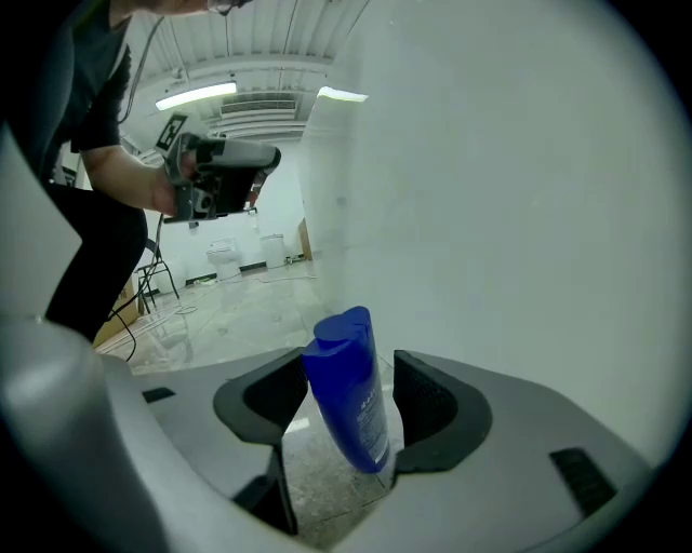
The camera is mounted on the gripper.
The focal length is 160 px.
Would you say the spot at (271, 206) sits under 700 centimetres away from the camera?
yes
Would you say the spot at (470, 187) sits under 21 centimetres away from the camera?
yes
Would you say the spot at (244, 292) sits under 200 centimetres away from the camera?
yes
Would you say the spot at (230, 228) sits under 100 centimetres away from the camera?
no
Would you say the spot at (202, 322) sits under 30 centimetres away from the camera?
no
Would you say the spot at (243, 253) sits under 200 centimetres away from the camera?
no
